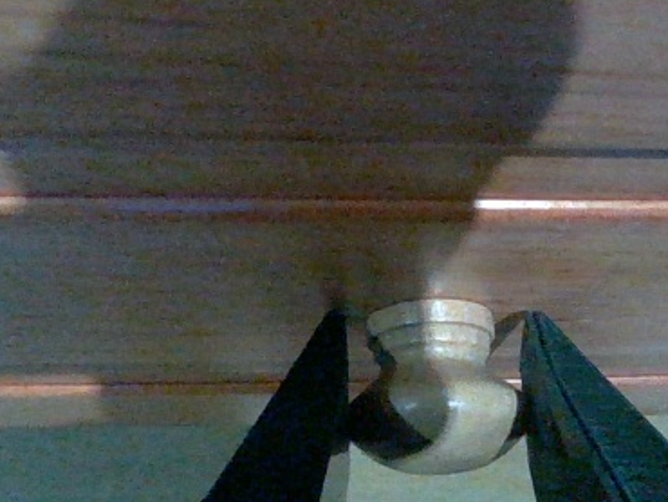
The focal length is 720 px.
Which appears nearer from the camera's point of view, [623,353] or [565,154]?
[565,154]

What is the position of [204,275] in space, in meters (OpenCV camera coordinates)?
(-0.015, 0.003, 0.083)

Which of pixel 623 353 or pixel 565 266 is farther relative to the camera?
pixel 623 353

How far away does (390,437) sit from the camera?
85 mm

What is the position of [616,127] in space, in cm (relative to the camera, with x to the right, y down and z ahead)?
(2.5, -1.1, 6.2)

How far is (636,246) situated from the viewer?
0.080 metres

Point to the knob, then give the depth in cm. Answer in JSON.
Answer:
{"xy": [434, 390], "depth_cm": 8.4}

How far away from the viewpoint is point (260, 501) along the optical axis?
0.226 ft

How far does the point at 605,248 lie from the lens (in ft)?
0.262

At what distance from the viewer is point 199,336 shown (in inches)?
3.99

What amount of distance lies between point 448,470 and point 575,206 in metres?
0.037

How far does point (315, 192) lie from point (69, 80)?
24 mm

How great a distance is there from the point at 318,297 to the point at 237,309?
0.011 metres

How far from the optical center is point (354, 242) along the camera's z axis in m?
0.078

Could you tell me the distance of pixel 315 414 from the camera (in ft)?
0.242

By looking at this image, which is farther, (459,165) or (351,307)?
(351,307)

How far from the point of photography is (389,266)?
0.083 metres
